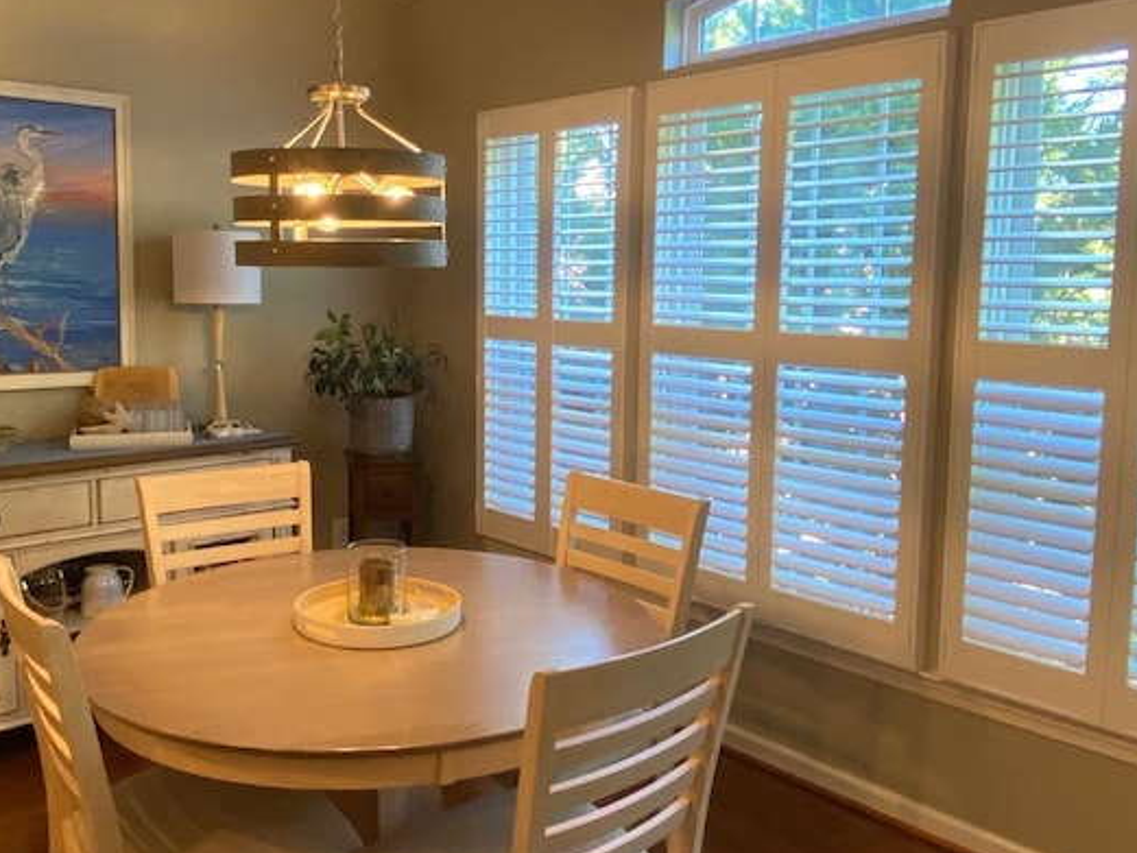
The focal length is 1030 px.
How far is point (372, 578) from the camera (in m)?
2.090
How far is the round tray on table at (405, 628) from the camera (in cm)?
207.8
